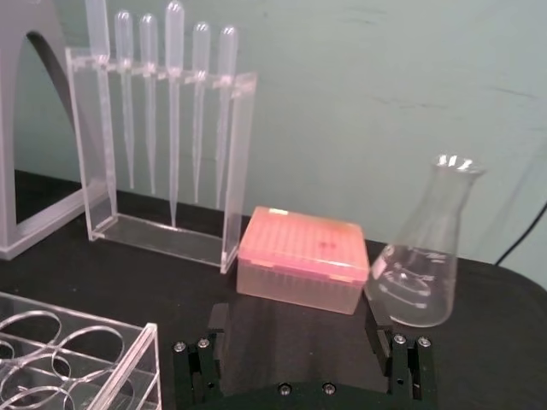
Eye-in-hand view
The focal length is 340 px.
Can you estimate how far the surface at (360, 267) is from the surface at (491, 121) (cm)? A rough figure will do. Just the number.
52
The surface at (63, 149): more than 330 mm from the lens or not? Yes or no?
Yes
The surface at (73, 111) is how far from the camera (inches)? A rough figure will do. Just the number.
12
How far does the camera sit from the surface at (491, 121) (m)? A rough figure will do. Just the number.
0.63
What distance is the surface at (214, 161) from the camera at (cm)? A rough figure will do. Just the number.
77
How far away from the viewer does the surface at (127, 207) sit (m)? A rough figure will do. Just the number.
0.45
